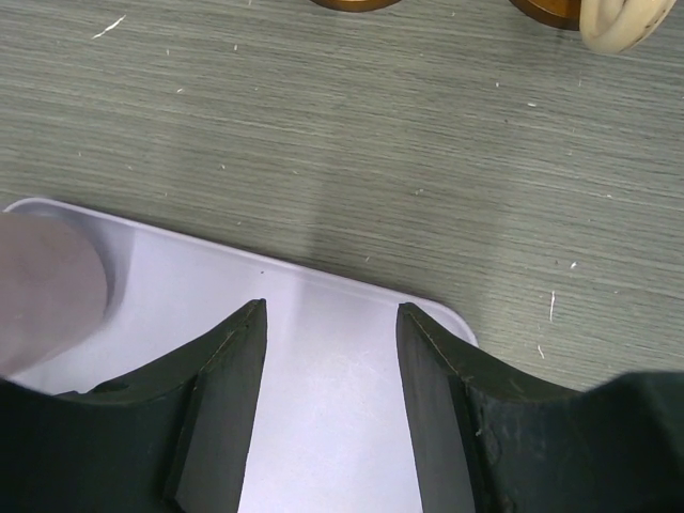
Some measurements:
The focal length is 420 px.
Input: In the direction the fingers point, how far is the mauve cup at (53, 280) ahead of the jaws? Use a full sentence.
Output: Moving straight along its axis, the tool tip reaches the level of the mauve cup at (53, 280) after 4.6 cm.
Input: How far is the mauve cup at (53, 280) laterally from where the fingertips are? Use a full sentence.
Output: The left/right gap between the gripper fingers and the mauve cup at (53, 280) measures 14.2 cm left.
